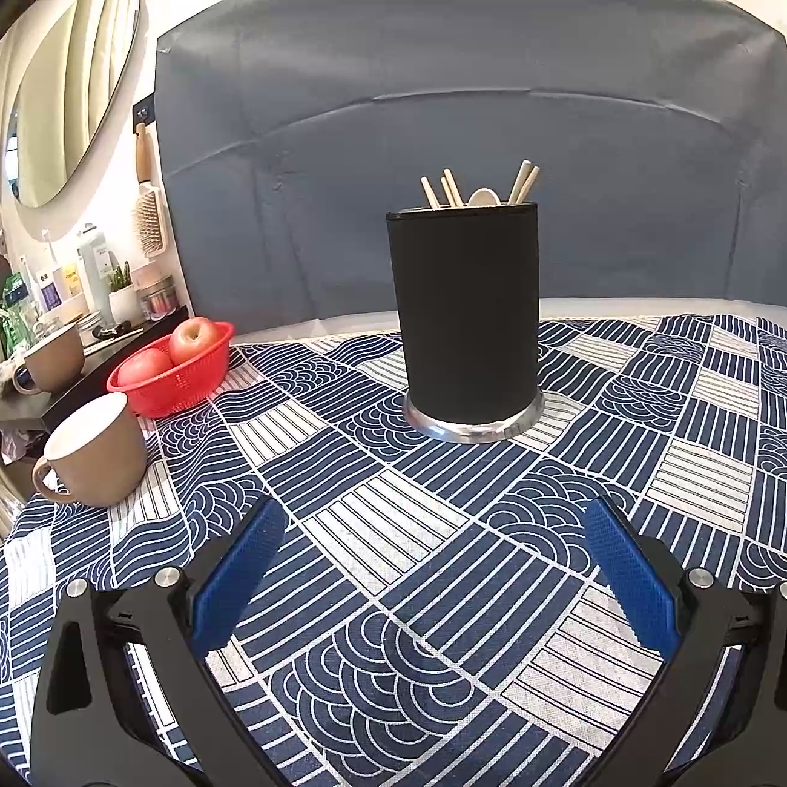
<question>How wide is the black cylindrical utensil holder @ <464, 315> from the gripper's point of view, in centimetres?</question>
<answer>9.8 cm</answer>
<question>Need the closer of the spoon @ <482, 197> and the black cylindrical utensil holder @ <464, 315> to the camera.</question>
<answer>the black cylindrical utensil holder</answer>
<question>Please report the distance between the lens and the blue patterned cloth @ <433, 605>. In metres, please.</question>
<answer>0.159 m</answer>
